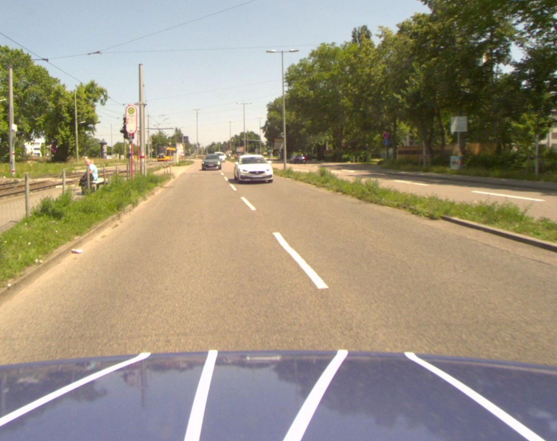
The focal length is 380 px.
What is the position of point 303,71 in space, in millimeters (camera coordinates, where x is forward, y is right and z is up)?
(64348, 4148, 25383)

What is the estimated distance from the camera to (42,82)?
54519 millimetres

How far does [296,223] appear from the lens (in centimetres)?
882

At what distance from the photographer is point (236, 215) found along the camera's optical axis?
10077 millimetres

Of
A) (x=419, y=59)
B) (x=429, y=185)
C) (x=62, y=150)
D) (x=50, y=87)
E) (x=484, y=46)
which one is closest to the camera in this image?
(x=429, y=185)

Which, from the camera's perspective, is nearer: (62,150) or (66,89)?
(66,89)

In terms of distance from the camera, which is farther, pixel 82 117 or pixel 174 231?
pixel 82 117

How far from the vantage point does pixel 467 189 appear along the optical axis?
16773 millimetres

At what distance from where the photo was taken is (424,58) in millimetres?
33832

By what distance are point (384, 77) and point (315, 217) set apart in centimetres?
3536

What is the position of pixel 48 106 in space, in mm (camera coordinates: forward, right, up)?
(58198, -39490, 19019)

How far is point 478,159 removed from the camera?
31335mm

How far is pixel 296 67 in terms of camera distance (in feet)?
212

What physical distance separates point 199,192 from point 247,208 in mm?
5902

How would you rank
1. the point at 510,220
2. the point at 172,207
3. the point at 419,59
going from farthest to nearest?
1. the point at 419,59
2. the point at 172,207
3. the point at 510,220

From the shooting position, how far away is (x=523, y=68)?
2055 cm

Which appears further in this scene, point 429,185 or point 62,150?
point 62,150

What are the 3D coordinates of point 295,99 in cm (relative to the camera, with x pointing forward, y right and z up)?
(6051, 242, 1928)

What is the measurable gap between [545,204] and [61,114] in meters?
54.7

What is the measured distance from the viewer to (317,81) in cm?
5860

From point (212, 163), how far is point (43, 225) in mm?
28751

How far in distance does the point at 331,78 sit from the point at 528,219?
5251 centimetres

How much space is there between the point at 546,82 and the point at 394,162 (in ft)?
52.8
